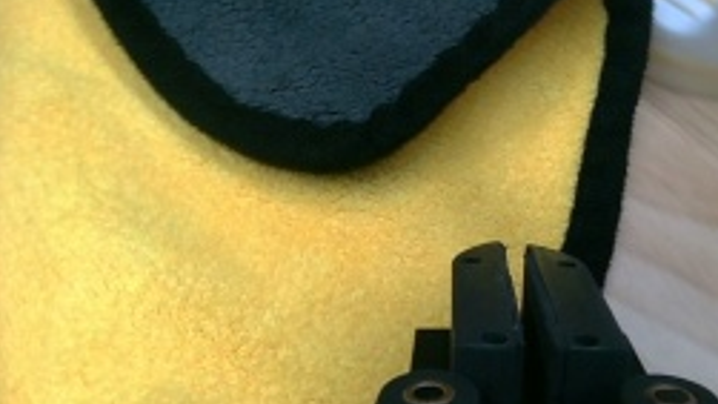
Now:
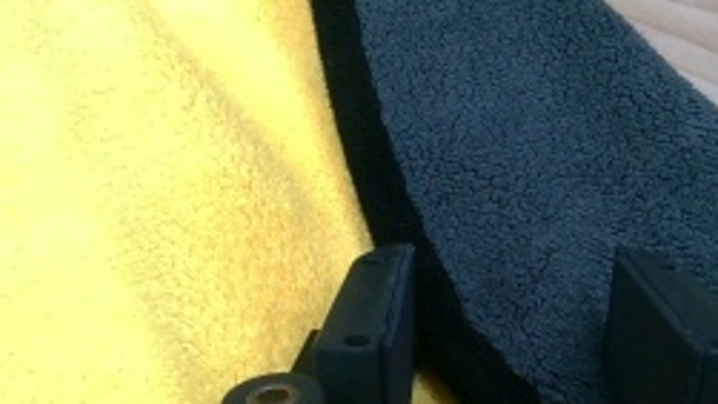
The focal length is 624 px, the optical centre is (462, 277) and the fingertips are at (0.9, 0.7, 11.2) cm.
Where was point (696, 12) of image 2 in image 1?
[685, 225]
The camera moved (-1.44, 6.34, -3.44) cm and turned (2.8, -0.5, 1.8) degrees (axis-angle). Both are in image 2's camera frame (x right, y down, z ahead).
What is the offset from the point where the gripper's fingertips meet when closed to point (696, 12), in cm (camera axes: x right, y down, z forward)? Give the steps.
In image 1: (685, 225)
Lens distortion: small
Corrected for the turn = (685, 225) rotated by (-2.8, 0.5, -1.8) degrees = (689, 248)
Disparity in y = 248 - 12 = 236 px
Pixels from centre = 248 - 277 = -29 px
Depth = (focal length × move down - pixels from centre × move ahead) / disparity = (624 × 6.34 - (-29) × (-3.44)) / 236 = (3956.16 - 99.76) / 236 = 3856.4 / 236 = 16.3 cm
Right of the camera = (x - centre x) × depth / focal length = (696 - 462) × 16.3 / 624 = 6.1 cm
Down from the camera = (y - centre y) × depth / focal length = (12 - 277) × 16.3 / 624 = -6.9 cm
From the fingertips = (right, down, depth) - fingertips = (6.1, -6.9, 16.3) - (0.9, 0.7, 11.2) = (5.2, -7.6, 5.1) cm
Is that point where the fingertips would close? no
